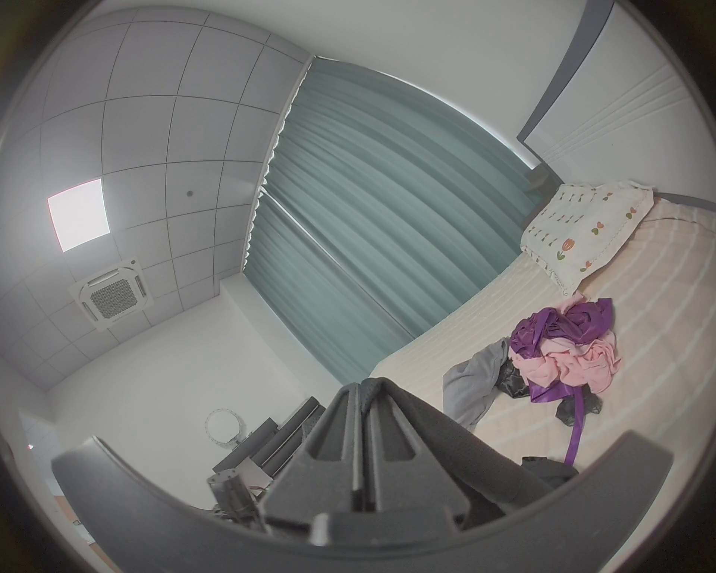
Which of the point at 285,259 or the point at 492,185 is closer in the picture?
the point at 492,185

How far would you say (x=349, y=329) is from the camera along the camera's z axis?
7.643ft

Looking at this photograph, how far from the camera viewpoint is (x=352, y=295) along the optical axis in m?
2.101

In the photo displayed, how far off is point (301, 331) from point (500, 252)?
8.881 ft

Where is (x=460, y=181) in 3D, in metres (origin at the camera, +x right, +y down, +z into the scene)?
(0.752, -0.770, 1.202)

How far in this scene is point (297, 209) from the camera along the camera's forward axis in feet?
6.688

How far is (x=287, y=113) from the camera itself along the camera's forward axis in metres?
1.618

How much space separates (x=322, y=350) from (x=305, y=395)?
2.490ft

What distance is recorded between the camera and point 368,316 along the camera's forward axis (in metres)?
2.101

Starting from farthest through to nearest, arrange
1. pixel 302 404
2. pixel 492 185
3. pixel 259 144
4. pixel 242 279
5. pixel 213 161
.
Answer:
pixel 242 279
pixel 302 404
pixel 259 144
pixel 213 161
pixel 492 185

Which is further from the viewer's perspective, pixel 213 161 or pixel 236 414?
pixel 236 414

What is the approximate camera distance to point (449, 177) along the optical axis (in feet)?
4.025

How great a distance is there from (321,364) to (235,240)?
7.650ft

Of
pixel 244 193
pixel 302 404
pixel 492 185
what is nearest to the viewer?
pixel 492 185

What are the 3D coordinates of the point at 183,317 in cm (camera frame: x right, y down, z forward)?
(-286.1, 49.6, 249.7)

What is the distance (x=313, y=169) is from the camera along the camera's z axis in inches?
68.70

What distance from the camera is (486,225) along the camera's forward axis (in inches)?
48.16

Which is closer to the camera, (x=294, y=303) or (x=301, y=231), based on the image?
(x=301, y=231)

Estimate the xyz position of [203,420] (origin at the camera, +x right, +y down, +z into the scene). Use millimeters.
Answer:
(-2088, 1797, 1846)

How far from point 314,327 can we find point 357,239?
4.840 ft

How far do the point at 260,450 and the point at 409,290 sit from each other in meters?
2.561

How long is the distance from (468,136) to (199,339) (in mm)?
4040

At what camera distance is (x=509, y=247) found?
3.897 feet
